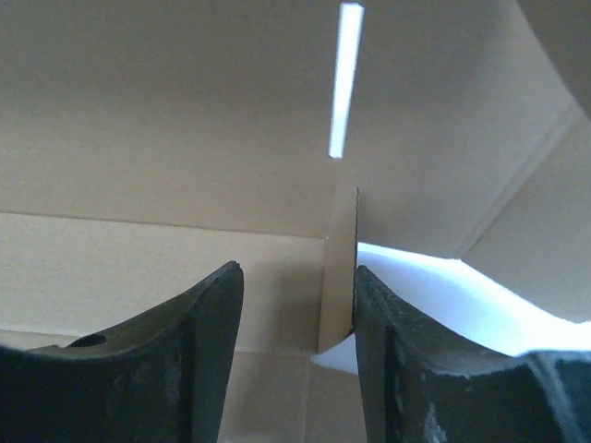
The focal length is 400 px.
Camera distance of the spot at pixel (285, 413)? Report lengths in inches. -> 6.3 inches
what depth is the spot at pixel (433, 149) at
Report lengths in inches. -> 5.1 inches
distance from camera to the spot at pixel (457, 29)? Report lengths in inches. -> 3.6 inches
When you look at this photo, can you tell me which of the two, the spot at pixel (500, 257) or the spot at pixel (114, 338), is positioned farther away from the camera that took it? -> the spot at pixel (500, 257)
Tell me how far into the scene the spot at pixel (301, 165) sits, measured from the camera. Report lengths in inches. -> 5.8 inches
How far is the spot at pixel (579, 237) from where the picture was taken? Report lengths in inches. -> 5.4 inches
